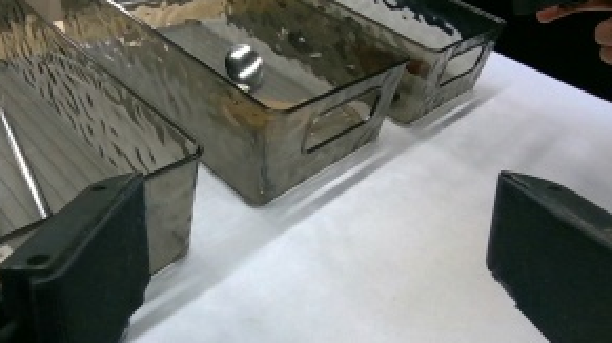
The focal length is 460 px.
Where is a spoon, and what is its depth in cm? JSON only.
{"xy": [242, 57], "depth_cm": 40.4}
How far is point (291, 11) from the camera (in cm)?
41.6
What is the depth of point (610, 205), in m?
0.378
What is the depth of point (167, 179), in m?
0.206
